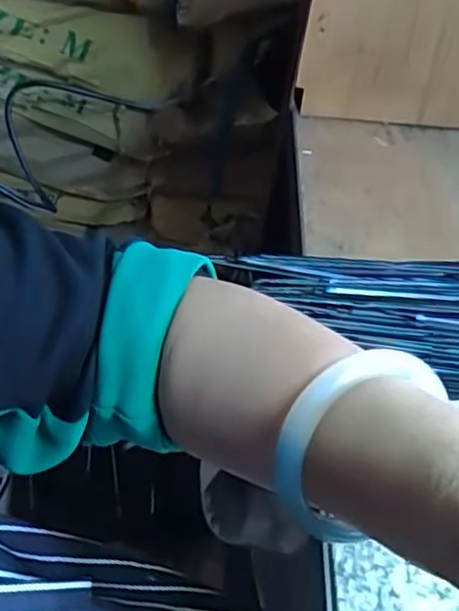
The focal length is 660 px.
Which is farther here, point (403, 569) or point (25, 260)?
point (403, 569)

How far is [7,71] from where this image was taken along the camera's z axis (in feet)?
3.80

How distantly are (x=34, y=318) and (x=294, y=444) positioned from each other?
11.1cm

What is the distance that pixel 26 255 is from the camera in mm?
266

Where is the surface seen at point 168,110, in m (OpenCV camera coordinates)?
(-0.110, -0.352, 1.150)

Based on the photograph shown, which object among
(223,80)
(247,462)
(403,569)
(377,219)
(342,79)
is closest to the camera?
(247,462)

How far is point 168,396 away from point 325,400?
0.248ft

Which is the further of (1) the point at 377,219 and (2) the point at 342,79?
(2) the point at 342,79

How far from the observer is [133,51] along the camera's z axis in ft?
3.57

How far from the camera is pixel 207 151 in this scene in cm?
119.7

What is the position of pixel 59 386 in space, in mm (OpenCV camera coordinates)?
(-70, 33, 267)

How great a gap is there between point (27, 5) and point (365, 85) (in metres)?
0.66

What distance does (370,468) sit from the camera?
0.20m

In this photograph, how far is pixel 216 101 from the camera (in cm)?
112.6

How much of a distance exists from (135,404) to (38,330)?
5.4 cm

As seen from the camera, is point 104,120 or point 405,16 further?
point 104,120

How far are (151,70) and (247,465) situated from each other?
3.238 feet

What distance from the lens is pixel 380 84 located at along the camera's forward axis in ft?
2.19

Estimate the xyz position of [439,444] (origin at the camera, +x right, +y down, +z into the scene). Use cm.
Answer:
(5.6, 3.7, 18.6)

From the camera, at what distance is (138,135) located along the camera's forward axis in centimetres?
120.7

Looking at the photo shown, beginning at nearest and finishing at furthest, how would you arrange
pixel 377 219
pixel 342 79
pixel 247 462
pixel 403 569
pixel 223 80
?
1. pixel 247 462
2. pixel 403 569
3. pixel 377 219
4. pixel 342 79
5. pixel 223 80

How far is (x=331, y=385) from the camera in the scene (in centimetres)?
22.2

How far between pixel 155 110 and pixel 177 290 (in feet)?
3.08
